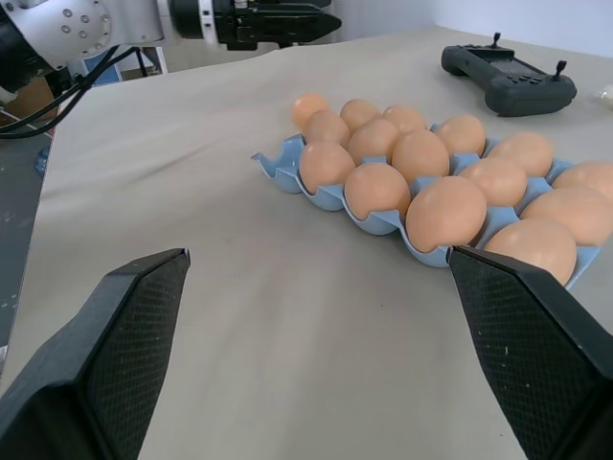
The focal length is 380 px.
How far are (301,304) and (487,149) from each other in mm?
200

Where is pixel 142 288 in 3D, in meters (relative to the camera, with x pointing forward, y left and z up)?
(0.074, 0.031, -0.012)

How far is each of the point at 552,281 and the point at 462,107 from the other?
0.444 m

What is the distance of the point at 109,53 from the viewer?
325 mm

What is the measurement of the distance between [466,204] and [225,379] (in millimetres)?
167

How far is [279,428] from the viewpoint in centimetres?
17.0

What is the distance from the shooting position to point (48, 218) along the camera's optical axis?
1.081 feet

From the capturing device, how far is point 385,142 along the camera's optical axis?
30.0 centimetres

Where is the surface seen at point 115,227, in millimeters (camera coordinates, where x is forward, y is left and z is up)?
(311, 153, 0)

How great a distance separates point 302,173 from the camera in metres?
0.288

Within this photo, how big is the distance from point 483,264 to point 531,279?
0.045ft

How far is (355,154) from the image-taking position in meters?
0.310

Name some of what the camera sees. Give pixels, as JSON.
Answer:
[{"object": "carton", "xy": [279, 165]}]

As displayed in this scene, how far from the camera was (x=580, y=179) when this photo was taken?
0.808 feet

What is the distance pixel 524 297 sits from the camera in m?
0.071

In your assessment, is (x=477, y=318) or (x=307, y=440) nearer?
(x=477, y=318)

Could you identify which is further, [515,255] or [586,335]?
[515,255]
